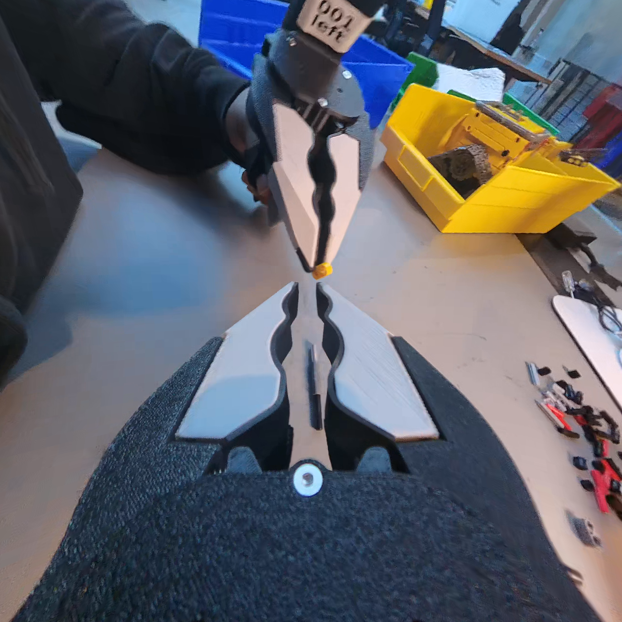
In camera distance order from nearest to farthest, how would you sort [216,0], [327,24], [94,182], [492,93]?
1. [327,24]
2. [94,182]
3. [216,0]
4. [492,93]

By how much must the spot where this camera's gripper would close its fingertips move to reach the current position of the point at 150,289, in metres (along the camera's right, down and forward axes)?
(-0.119, -0.002, 0.042)

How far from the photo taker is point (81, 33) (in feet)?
0.717

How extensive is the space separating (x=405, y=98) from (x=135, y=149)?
1.216ft

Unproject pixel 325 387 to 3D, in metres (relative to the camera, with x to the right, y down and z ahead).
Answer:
(0.011, 0.056, 0.191)

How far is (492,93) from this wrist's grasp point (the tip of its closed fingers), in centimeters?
67.9

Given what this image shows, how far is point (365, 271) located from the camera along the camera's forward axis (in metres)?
0.275

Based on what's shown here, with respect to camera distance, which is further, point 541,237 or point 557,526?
point 541,237

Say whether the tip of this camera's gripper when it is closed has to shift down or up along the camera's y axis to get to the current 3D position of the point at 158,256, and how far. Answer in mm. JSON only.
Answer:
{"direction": "up", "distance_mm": 30}

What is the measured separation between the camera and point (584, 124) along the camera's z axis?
3.578 metres

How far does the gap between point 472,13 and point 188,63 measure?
4.359 metres

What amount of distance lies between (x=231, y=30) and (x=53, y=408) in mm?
535

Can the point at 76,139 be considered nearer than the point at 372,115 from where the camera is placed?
Yes

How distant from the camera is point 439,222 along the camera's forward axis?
14.27 inches

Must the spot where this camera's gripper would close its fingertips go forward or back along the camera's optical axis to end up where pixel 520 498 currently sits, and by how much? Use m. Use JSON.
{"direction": "back", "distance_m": 0.100}

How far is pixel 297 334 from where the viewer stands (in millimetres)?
209

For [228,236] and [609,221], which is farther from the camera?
[609,221]

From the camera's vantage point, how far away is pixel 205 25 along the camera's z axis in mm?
361

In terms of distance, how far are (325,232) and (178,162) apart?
8.35 inches

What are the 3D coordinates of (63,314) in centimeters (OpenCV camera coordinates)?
(-15.9, 0.2, 16.8)

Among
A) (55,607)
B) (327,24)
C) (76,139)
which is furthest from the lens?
(76,139)

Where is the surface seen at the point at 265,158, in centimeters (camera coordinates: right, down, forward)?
(-2.8, -9.4, 16.0)

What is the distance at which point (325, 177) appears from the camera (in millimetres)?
179

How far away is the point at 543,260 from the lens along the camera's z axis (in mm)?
409

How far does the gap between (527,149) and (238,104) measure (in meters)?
0.380

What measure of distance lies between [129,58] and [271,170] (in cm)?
20.7

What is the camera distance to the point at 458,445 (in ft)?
0.202
